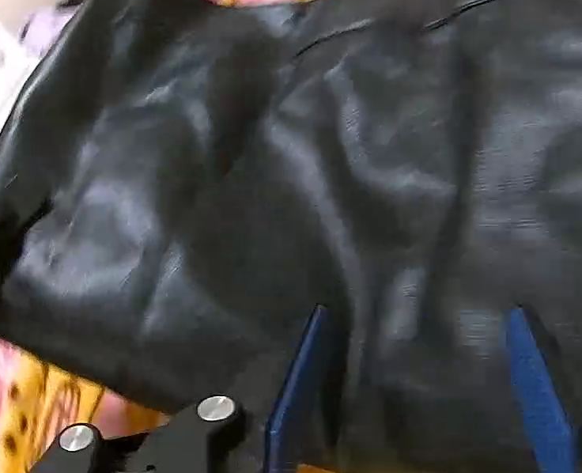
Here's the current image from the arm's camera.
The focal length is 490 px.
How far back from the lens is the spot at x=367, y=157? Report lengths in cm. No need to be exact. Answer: 18 centimeters
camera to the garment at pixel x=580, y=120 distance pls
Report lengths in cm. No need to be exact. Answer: 13 centimeters
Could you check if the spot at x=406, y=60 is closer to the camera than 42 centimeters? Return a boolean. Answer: true
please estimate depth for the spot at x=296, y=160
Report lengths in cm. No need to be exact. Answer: 20 centimeters
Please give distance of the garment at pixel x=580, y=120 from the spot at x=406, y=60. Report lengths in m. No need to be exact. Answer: 0.09 meters
